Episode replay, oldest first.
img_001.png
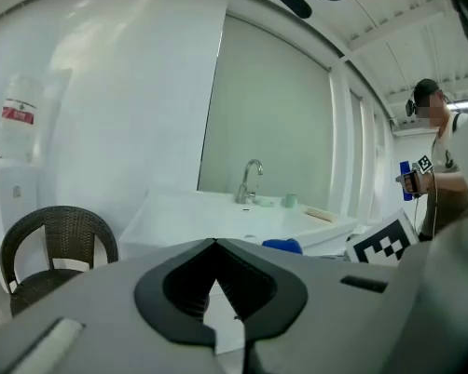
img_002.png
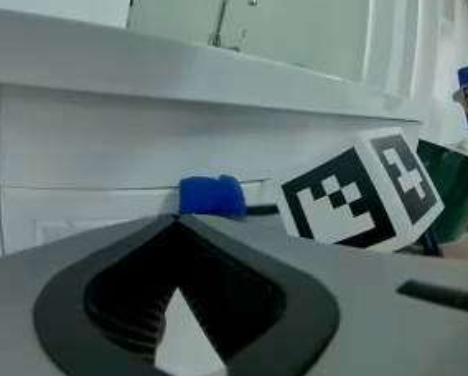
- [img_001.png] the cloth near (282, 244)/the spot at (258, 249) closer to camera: The spot at (258, 249).
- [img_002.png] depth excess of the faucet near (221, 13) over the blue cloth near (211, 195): 38.1 centimeters.
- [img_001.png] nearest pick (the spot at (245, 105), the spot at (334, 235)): The spot at (334, 235).
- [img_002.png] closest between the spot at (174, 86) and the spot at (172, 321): The spot at (174, 86).
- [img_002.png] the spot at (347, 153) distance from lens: 14.3 centimeters.
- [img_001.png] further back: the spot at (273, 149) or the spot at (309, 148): The spot at (309, 148).
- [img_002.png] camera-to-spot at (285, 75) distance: 24.2 centimeters.
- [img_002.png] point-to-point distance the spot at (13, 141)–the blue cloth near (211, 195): 18.6 centimeters.
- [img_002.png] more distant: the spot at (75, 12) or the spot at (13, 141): The spot at (75, 12).
